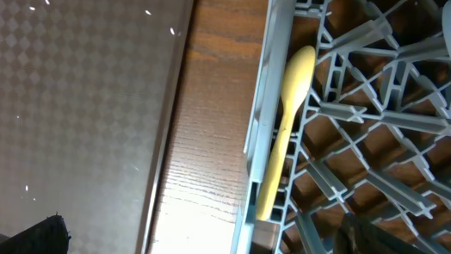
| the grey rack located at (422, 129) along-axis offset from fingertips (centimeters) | 14 |
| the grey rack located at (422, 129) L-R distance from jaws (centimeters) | 18 to the right |
